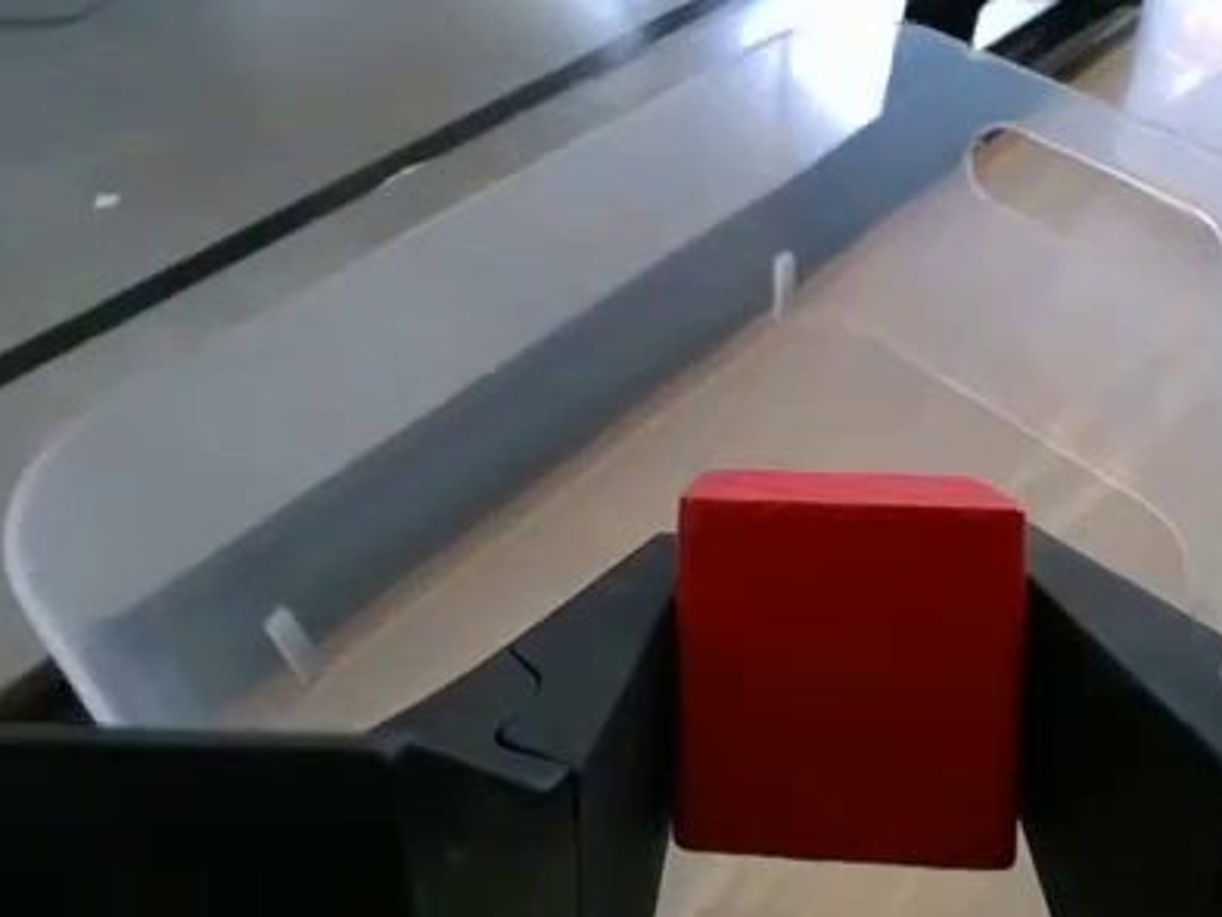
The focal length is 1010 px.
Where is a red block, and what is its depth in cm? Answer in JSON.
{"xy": [850, 604], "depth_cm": 8.1}
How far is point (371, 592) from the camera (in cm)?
20.8
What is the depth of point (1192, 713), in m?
0.063
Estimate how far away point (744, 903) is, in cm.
17.4
